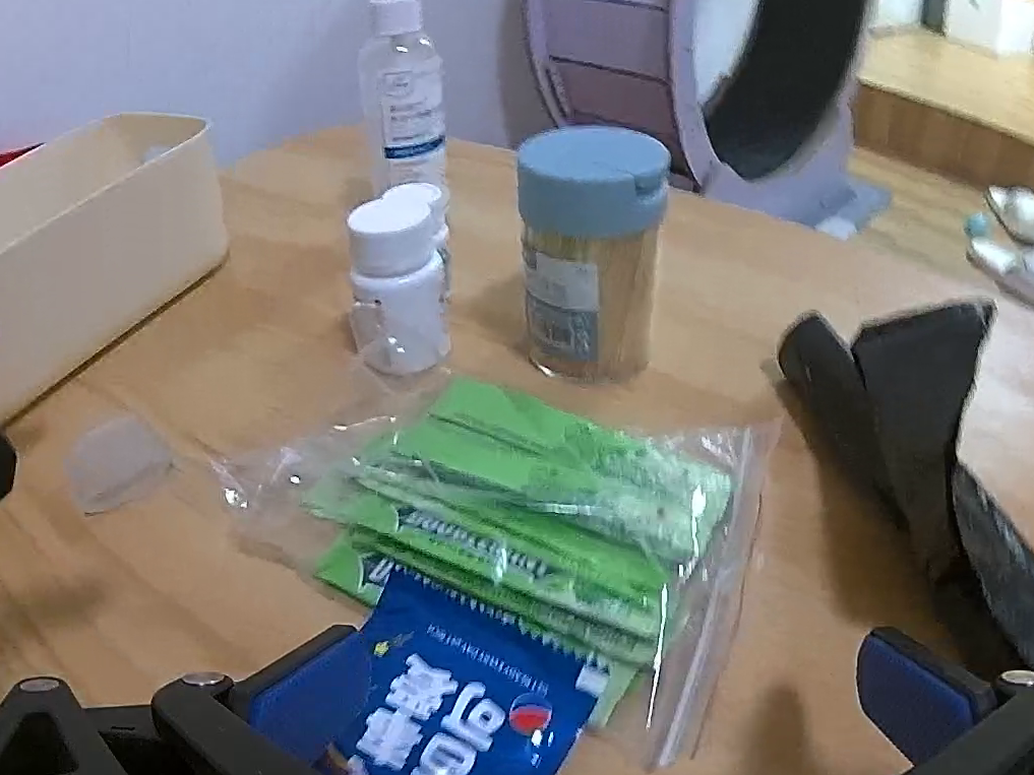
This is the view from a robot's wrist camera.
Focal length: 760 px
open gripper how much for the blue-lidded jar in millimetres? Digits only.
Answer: 44
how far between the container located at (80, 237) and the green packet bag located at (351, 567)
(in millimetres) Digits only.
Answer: 191
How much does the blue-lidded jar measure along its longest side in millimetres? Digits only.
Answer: 89
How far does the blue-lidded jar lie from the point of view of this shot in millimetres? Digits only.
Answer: 219
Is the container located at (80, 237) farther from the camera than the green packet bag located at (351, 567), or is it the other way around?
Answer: container
